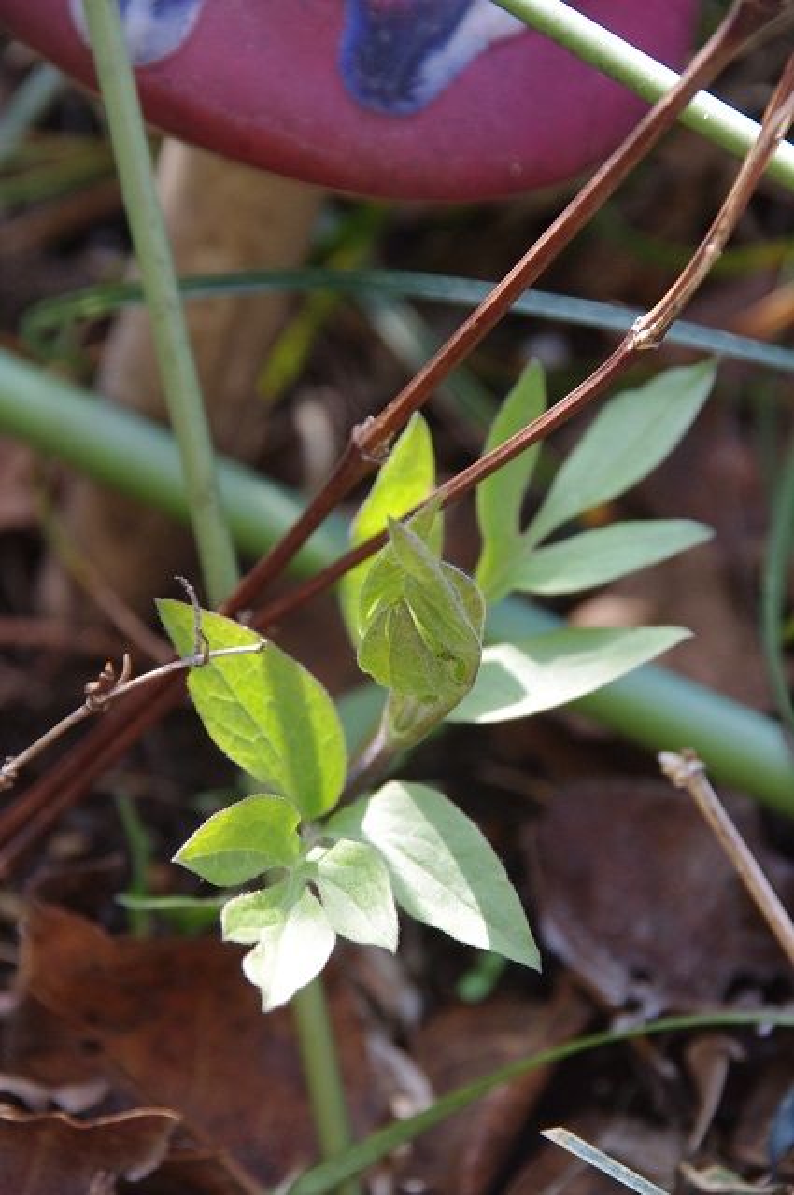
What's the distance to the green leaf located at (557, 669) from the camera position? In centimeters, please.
28 cm

